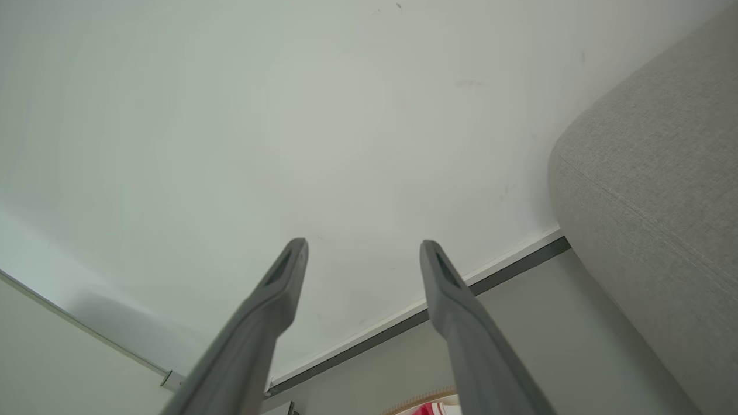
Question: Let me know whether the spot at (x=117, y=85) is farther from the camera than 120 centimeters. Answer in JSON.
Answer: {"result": false}

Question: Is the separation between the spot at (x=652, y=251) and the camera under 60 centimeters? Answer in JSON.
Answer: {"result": true}

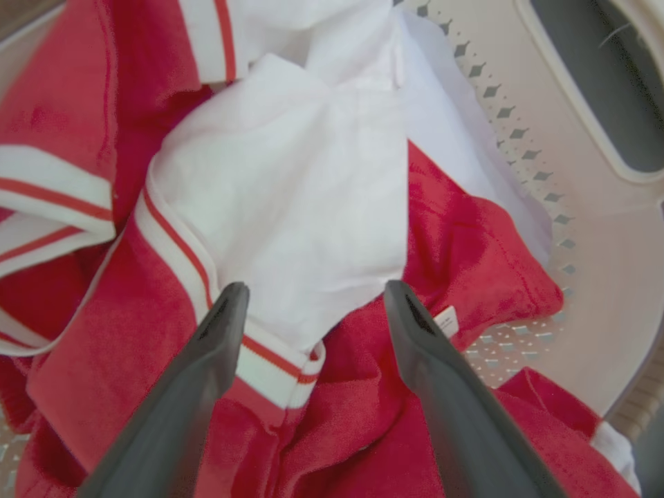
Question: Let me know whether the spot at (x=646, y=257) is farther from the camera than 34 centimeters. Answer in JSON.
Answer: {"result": false}

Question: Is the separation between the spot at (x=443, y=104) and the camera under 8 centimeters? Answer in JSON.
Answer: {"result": false}

